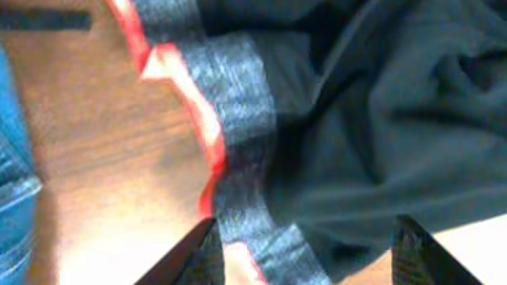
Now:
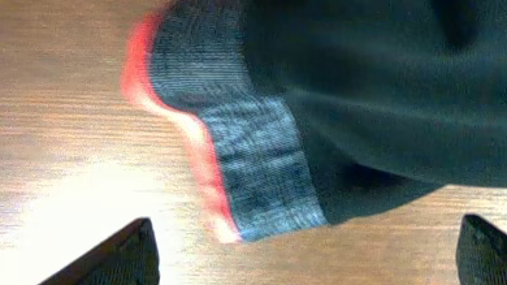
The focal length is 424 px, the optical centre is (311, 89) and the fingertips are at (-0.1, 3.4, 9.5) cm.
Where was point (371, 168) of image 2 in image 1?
[350, 244]
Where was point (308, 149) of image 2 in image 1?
[310, 240]
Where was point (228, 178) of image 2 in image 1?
[266, 273]
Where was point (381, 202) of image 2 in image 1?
[361, 262]
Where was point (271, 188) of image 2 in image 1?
[294, 272]
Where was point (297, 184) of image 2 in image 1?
[309, 265]
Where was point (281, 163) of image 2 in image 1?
[296, 254]
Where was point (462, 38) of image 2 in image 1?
[380, 178]
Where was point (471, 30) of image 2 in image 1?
[383, 173]
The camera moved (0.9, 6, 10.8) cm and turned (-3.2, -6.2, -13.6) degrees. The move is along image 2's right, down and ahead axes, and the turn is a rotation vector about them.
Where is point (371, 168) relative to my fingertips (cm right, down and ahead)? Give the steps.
Same point in image 1: (350, 244)
Lens distortion: small
Without the rotation = (350, 244) rotated by (3.2, 6.2, 13.6) degrees = (361, 230)
Disparity in y = 230 − 168 = 62 px
Pixels from centre = 230 − 89 = 141 px
Depth = (focal length × move down − pixels from centre × move ahead) ÷ disparity = (424 × 6 − 141 × 10.8) ÷ 62 = (2544 − 1522.8) ÷ 62 = 1021.2 ÷ 62 = 16.5 cm
Right of the camera = (x − centre x) × depth ÷ focal length = (371 − 311) × 16.5 ÷ 424 = 2.3 cm
Down from the camera = (y − centre y) × depth ÷ focal length = (168 − 89) × 16.5 ÷ 424 = 3.1 cm
Offset = (right, down, depth) − fingertips = (2.3, 3.1, 16.5) − (-0.1, 3.4, 9.5) = (2.4, -0.3, 7.0) cm
If I closed now, would that point be between the fingertips? no
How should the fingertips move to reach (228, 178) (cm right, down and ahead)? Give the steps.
Same point in image 1: (266, 273)
Lens distortion: small
Without the rotation = (266, 273) rotated by (3.2, 6.2, 13.6) degrees = (274, 234)
Disparity in y = 234 − 178 = 56 px
Pixels from centre = 234 − 89 = 145 px
Depth = (focal length × move down − pixels from centre × move ahead) ÷ disparity = (424 × 6 − 145 × 10.8) ÷ 56 = (2544 − 1566) ÷ 56 = 978 ÷ 56 = 17.5 cm
Right of the camera = (x − centre x) × depth ÷ focal length = (228 − 311) × 17.5 ÷ 424 = -3.4 cm
Down from the camera = (y − centre y) × depth ÷ focal length = (178 − 89) × 17.5 ÷ 424 = 3.7 cm
Offset = (right, down, depth) − fingertips = (-3.4, 3.7, 17.5) − (-0.1, 3.4, 9.5) = (-3.3, 0.3, 8.0) cm
If I closed now, would that point be between the fingertips? no
